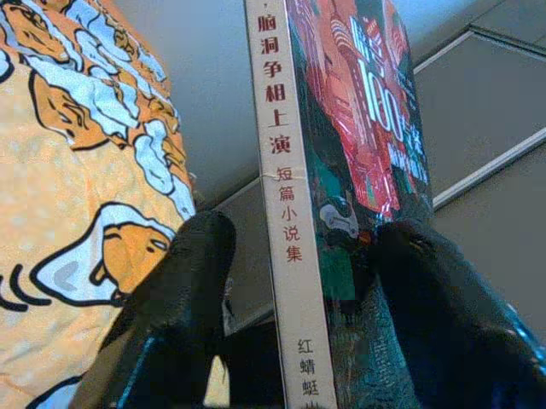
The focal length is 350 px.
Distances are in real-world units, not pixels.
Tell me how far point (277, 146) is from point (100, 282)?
32.8 cm

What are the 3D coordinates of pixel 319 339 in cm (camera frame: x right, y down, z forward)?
(0.9, 2.8, 7.3)

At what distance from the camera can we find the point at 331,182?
9.4 cm

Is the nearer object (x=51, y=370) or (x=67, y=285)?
(x=51, y=370)

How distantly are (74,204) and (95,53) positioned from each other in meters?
0.493

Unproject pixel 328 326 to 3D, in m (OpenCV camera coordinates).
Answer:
(0.011, 0.026, 0.076)

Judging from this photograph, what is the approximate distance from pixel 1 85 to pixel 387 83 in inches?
16.58

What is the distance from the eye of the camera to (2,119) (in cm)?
35.4

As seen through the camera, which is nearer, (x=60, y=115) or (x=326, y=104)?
(x=326, y=104)

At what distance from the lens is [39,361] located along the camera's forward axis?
0.261 m

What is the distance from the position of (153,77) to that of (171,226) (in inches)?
25.37

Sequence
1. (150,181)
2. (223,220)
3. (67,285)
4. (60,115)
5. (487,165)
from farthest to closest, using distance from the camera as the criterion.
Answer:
(487,165) → (150,181) → (60,115) → (67,285) → (223,220)

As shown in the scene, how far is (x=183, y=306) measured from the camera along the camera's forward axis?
0.211 feet

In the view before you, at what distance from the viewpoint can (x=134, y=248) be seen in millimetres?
418

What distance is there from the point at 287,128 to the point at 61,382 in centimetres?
29.3

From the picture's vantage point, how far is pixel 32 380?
252mm

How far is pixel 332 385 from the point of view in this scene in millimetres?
71

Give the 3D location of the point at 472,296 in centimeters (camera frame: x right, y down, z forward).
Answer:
(3.7, 1.7, 6.5)

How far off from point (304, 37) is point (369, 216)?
2.38 inches

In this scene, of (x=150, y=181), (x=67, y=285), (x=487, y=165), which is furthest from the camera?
(x=487, y=165)

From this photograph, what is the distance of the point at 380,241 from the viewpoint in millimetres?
103

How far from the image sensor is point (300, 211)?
7.9 cm

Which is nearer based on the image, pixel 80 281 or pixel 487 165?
pixel 80 281
